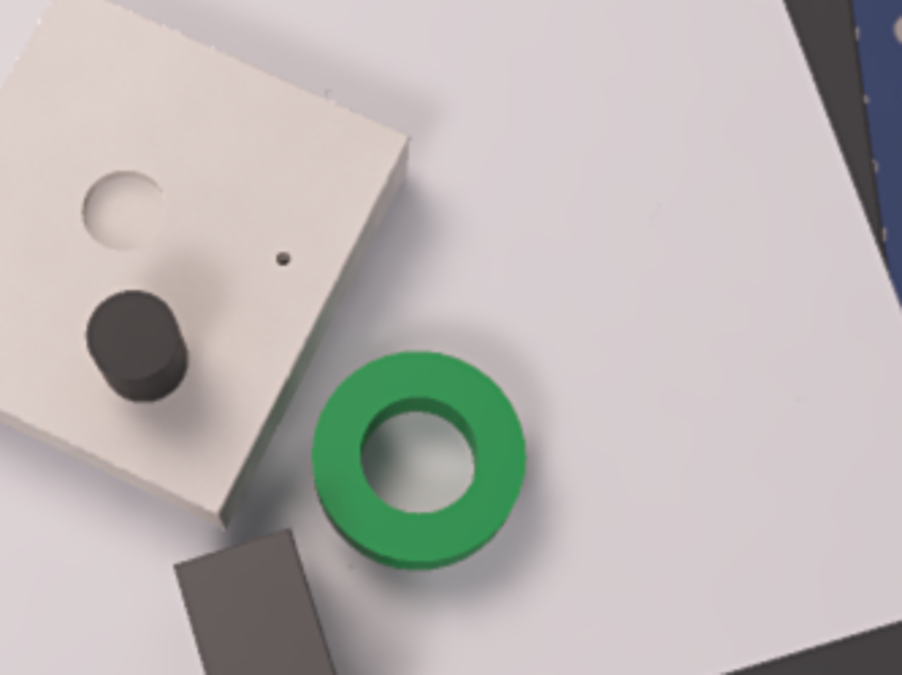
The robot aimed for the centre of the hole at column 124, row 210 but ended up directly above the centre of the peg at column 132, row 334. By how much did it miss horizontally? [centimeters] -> 4.3
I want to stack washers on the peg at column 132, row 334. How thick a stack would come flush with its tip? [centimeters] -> 2.6
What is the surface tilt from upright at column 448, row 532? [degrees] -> 90
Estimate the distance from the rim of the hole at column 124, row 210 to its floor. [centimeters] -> 0.5
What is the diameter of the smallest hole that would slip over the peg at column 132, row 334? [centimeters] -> 2.4
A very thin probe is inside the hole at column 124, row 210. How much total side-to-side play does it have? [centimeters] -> 2.3
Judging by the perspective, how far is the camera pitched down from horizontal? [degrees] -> 74
